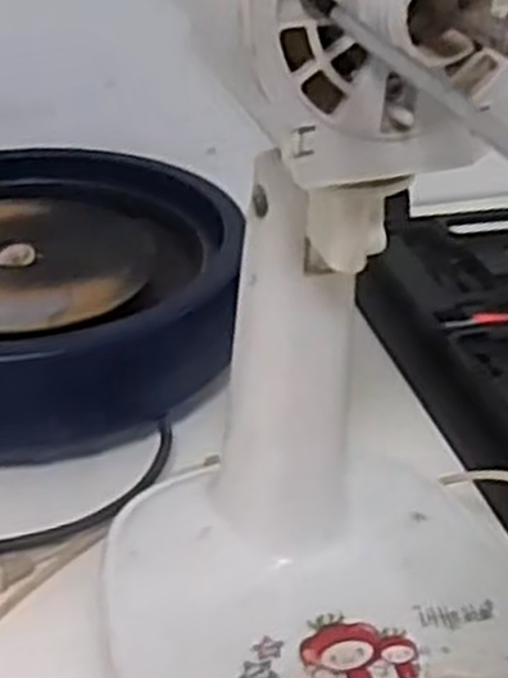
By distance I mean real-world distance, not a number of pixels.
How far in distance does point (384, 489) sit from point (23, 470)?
8.69 inches

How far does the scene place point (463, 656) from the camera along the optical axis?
415 mm

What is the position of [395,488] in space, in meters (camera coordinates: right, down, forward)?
(0.070, 0.074, 0.502)

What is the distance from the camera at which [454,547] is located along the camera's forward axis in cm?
47.3

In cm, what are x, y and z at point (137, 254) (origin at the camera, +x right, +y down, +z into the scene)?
(-7.8, -5.7, 68.3)

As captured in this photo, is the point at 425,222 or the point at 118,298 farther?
the point at 425,222

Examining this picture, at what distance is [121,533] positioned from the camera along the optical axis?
0.48 m

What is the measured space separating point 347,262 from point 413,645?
0.17 metres

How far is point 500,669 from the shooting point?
1.352 feet

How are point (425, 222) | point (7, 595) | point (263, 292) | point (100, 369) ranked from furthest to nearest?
point (425, 222)
point (100, 369)
point (7, 595)
point (263, 292)

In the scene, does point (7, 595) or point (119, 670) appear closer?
point (119, 670)

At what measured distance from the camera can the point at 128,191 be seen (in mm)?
772

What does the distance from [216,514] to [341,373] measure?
3.98 inches

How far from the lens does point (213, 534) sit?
0.47 metres

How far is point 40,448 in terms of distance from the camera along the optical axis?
1.891 ft

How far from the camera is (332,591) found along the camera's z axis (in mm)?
448

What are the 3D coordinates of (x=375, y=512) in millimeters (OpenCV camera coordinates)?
(58, 83, 488)

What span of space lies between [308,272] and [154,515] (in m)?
0.16

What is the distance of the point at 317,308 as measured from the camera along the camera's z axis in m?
0.41

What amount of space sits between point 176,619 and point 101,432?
16.5 cm

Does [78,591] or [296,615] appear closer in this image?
[296,615]

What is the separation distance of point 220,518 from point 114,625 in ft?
0.23

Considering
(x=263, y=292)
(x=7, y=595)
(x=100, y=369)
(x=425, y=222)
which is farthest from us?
(x=425, y=222)
